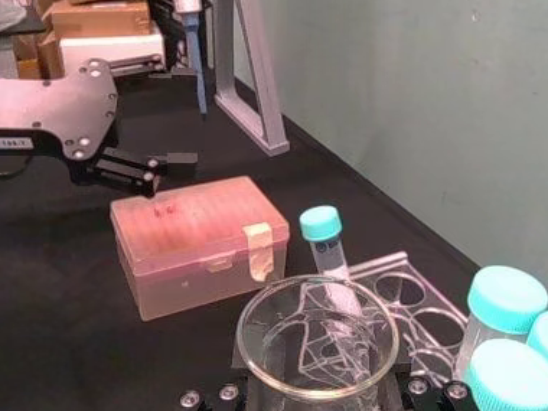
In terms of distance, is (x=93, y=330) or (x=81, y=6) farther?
(x=81, y=6)

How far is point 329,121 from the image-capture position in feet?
4.356

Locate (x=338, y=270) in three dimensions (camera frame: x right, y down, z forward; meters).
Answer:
(0.035, 0.035, 0.316)

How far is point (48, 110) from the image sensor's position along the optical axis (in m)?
0.341

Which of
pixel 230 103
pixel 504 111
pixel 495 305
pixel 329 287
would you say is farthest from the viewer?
pixel 504 111

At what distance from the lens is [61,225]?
501 mm

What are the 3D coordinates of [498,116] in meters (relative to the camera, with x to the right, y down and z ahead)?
(0.352, -0.140, 0.869)

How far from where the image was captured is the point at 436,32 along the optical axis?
939mm

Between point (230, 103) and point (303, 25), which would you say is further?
point (303, 25)

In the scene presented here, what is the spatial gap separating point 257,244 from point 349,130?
88.5 cm

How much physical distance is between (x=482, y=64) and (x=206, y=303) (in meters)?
0.650

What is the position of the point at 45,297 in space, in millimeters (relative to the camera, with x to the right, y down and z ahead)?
(-166, 67, 427)

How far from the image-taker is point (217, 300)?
1.412ft

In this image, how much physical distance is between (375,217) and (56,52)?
1595 mm

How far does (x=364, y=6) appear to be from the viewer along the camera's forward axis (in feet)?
3.596

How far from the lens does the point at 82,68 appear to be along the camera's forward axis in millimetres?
368

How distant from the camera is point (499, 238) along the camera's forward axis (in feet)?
3.081

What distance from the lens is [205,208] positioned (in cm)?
43.9

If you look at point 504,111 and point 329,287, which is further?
point 504,111

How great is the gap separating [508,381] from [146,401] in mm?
220

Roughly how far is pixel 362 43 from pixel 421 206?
0.351 metres

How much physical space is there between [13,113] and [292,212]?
0.270 metres

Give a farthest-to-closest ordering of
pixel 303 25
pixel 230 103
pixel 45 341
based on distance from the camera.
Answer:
pixel 303 25 → pixel 230 103 → pixel 45 341
